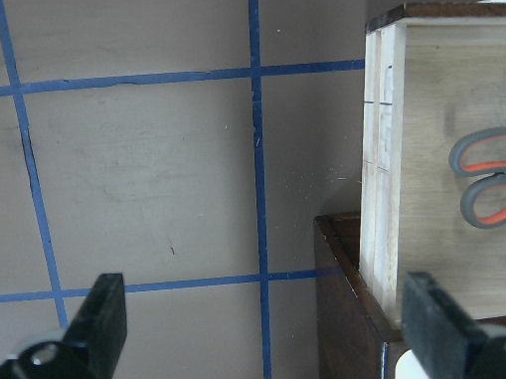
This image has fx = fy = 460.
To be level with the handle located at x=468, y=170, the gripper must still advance 23.0 cm.
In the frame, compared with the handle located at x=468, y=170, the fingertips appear lower.
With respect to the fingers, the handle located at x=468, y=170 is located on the right.
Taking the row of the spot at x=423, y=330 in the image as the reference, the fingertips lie above it.
